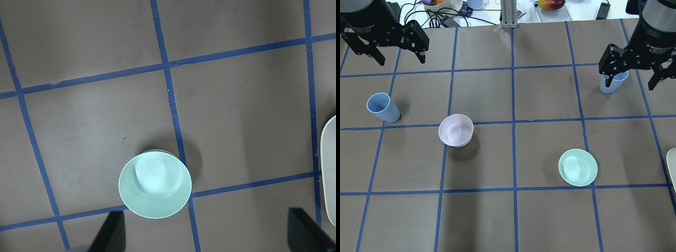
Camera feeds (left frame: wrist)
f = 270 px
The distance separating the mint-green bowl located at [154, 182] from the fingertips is 0.332 metres.
